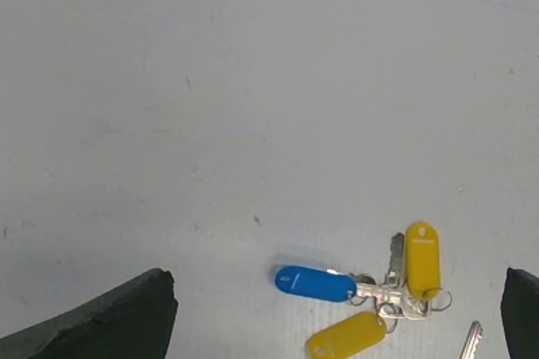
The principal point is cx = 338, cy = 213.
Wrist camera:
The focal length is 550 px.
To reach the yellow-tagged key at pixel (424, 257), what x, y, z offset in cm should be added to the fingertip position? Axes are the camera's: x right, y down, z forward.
(5.3, 1.0, 19.5)

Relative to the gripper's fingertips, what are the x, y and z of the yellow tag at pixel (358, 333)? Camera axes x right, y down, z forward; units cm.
(1.1, 5.2, 17.4)

